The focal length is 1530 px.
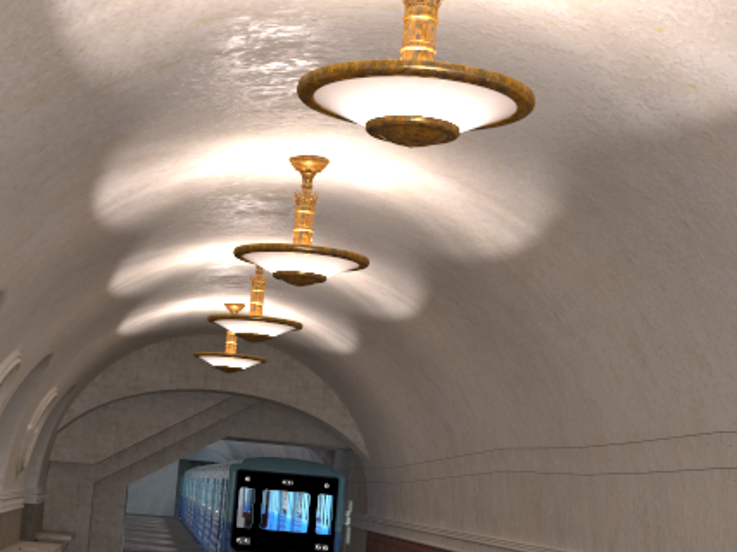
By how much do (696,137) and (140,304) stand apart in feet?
38.6

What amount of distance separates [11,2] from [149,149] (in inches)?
162

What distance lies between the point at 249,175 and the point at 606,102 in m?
4.26

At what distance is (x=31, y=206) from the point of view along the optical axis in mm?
9645

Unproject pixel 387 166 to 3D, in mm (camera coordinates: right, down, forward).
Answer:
(134, -801, 11268)

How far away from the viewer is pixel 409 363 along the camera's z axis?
18.6 metres

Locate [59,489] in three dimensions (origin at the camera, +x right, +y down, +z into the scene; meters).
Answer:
(-5.40, 3.73, 26.40)

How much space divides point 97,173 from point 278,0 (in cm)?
290

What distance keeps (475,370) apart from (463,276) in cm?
248

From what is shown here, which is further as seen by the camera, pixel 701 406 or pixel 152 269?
pixel 152 269

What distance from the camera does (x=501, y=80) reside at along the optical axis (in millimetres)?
6187

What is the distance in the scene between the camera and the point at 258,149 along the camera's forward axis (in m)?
11.0

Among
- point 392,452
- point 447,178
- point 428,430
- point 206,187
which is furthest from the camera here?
point 392,452

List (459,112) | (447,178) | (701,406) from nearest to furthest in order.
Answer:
(459,112) < (701,406) < (447,178)

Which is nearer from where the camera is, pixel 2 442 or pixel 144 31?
pixel 144 31

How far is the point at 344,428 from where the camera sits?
25619 millimetres

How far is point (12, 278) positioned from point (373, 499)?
15.2m

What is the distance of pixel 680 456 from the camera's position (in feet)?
35.9

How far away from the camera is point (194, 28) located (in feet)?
25.1

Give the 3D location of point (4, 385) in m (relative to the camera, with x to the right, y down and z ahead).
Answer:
(-3.53, 1.06, 14.62)

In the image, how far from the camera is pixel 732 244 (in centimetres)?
865

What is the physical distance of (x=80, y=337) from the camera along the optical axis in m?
18.2

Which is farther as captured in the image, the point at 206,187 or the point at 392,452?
the point at 392,452
